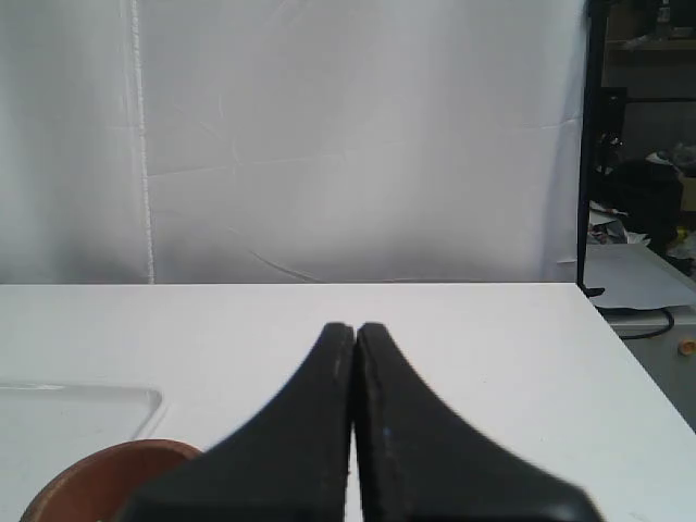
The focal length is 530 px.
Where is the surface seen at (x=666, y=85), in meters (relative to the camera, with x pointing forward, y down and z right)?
(2.570, -0.728, 1.515)

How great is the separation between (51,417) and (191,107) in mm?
441

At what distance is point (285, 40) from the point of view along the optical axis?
71.9 centimetres

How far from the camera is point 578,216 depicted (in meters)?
0.767

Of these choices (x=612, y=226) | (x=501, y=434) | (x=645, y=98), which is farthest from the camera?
(x=645, y=98)

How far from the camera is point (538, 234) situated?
77.6 cm

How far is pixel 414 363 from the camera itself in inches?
21.58

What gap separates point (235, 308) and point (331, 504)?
0.651 m

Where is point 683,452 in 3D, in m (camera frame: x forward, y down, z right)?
(0.416, 0.165, 0.259)

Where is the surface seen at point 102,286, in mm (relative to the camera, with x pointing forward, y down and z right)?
(766, 68, -346)

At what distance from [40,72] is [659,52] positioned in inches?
105.36

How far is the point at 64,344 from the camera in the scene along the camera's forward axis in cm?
61.0

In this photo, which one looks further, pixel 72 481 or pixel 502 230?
pixel 502 230

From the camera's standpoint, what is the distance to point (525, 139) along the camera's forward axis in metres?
0.734

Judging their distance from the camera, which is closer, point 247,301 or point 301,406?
point 301,406

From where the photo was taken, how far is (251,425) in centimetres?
7.4

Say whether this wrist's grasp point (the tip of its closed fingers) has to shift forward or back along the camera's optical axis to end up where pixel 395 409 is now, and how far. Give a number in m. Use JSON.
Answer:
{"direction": "back", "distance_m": 0.041}

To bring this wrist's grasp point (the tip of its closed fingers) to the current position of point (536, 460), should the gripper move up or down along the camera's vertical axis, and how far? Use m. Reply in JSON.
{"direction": "down", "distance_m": 0.137}

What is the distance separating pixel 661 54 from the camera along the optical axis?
253.2 cm

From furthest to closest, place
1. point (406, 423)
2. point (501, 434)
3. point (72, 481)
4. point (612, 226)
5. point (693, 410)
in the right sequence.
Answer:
1. point (612, 226)
2. point (693, 410)
3. point (501, 434)
4. point (72, 481)
5. point (406, 423)

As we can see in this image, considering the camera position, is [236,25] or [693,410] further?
[693,410]

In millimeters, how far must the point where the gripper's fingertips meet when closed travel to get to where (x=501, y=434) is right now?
371

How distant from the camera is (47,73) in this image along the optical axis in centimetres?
73.2

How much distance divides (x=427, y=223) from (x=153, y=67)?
439mm

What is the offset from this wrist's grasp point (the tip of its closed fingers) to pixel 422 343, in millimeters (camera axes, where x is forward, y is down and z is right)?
(467, 81, 81)

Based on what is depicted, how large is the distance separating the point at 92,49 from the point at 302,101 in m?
0.286

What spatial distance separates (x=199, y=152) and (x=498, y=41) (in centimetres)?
43.7
